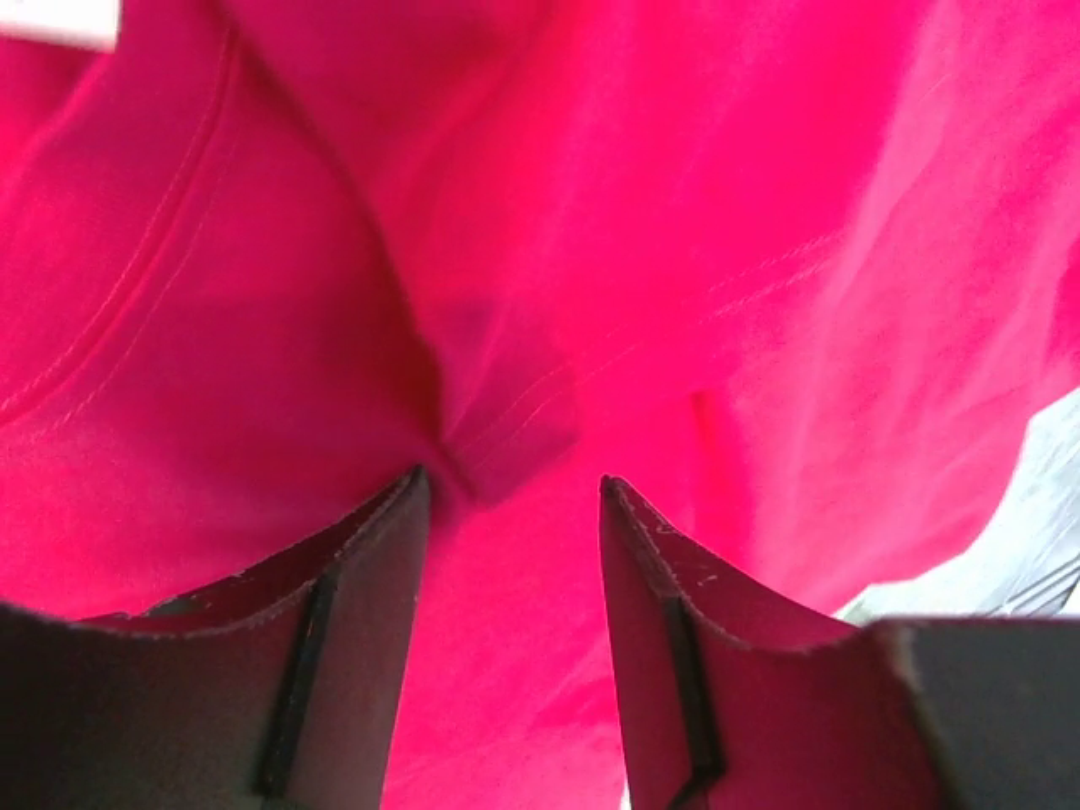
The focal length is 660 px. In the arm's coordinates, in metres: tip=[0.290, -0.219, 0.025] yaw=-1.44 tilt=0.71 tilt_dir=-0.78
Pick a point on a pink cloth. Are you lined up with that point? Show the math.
Pink cloth: at (733, 257)
Spot straight below the gripper: (496, 474)
Error right in the image ≈ 0.048 m
Error up in the image ≈ 0.049 m
Image right, in the arm's axes = (cos(yaw), sin(yaw)) = (cos(-1.44), sin(-1.44)) = (0.130, -0.991)
Image up, in the arm's axes = (-sin(yaw), cos(yaw)) = (0.991, 0.130)
Move = error right × image right + error up × image up = 0.048 × (0.130, -0.991) + 0.049 × (0.991, 0.130) = (0.055, -0.041) m
Target = tip + move = (0.290, -0.219) + (0.055, -0.041) = (0.345, -0.260) m
Length of the move = √(0.055² + (-0.041)²) = 0.069 m
Lined up (within 0.02 m)? 0.069 ≥ 0.02, so no
